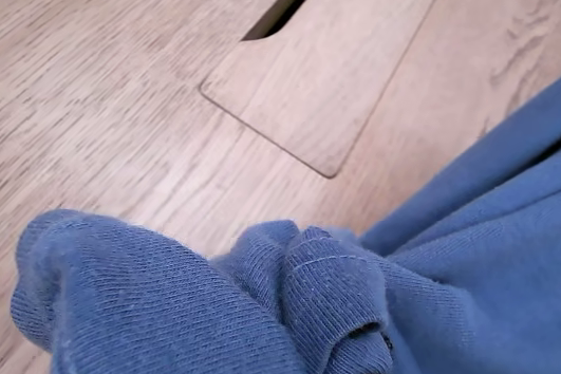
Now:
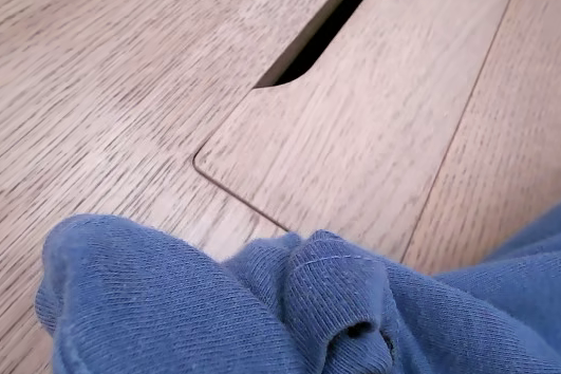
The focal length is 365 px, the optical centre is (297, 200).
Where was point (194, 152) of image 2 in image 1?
[200, 82]
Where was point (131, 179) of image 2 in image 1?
[159, 97]
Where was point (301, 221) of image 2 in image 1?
[274, 131]
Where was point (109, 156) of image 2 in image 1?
[143, 83]
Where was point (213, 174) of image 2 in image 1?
[213, 97]
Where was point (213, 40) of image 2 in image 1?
[211, 7]
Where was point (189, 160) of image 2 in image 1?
[197, 87]
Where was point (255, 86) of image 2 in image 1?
[242, 39]
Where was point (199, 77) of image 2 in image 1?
[201, 32]
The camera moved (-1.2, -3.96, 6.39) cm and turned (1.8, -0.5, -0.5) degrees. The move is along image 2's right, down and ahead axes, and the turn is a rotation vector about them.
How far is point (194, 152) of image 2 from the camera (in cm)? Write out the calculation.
Match in image 1: (200, 82)
Lens distortion: small
Without the rotation = (200, 82) rotated by (-1.8, 0.5, 0.5) degrees = (205, 94)
Parallax in y = 94 - 152 = -58 px
Pixels from centre = 94 - 200 = -106 px
Depth = (focal length * move down - pixels from centre * move ahead) / parallax = (365 * (-3.96) - (-106) * 6.39) / (-58) = (-1445.4 - (-677.34)) / (-58) = -768.06 / (-58) = 13.2 cm
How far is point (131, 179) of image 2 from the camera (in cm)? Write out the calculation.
Match in image 1: (159, 97)
Lens distortion: small
Without the rotation = (159, 97) rotated by (-1.8, 0.5, 0.5) degrees = (165, 108)
Parallax in y = 108 - 179 = -71 px
Pixels from centre = 108 - 200 = -92 px
Depth = (focal length * move down - pixels from centre * move ahead) / parallax = (365 * (-3.96) - (-92) * 6.39) / (-71) = (-1445.4 - (-587.88)) / (-71) = -857.52 / (-71) = 12.1 cm
